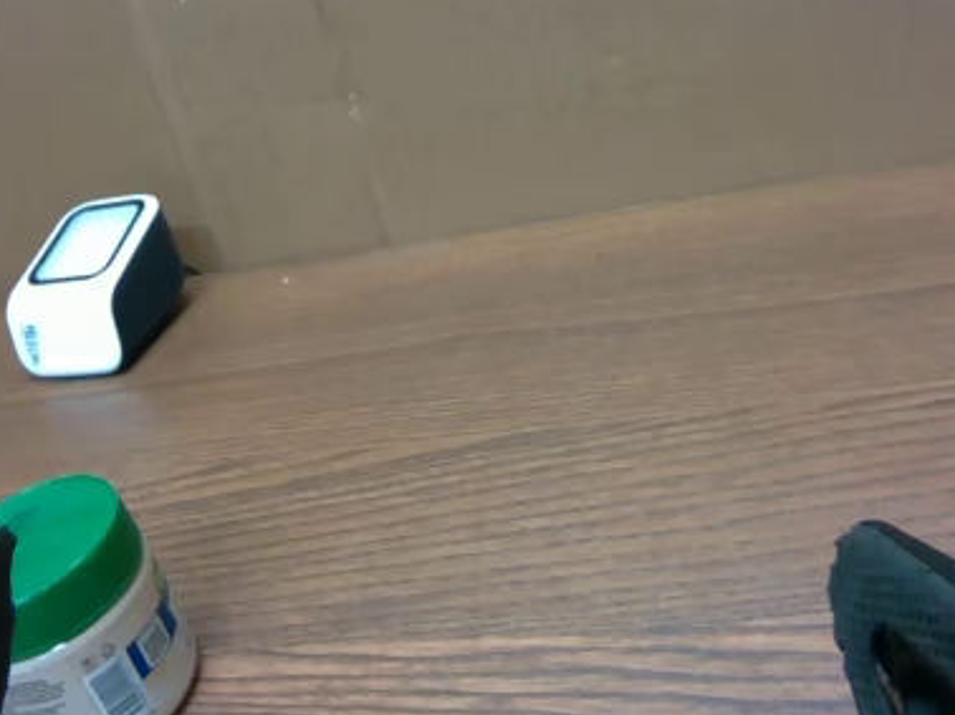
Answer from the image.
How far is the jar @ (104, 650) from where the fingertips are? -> Roughly 23.5 cm.
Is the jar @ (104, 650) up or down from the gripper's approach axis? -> Down.
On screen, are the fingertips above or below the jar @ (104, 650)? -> Above.
